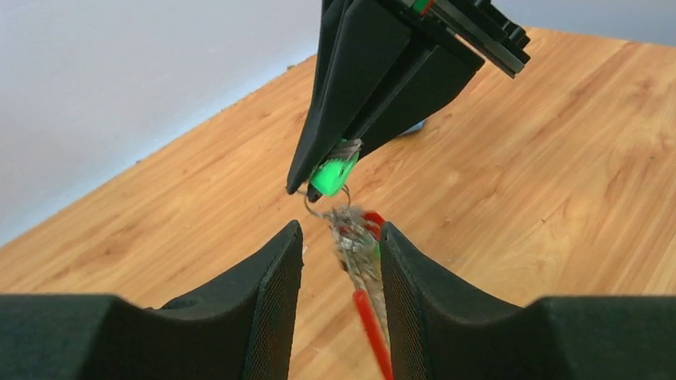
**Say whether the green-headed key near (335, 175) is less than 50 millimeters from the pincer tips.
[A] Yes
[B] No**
A

